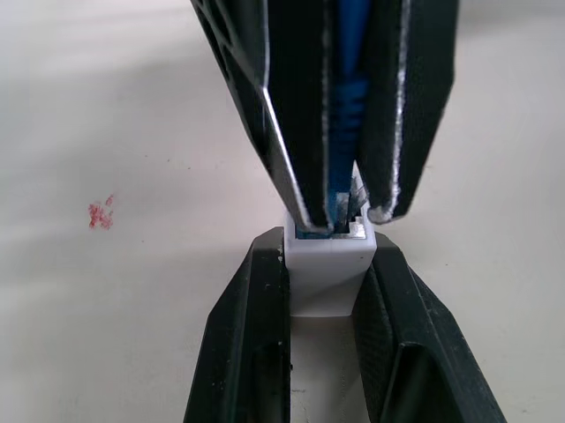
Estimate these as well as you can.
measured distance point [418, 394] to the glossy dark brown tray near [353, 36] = Not in this picture.
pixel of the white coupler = [325, 270]
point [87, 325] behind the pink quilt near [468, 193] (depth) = Not in this picture.
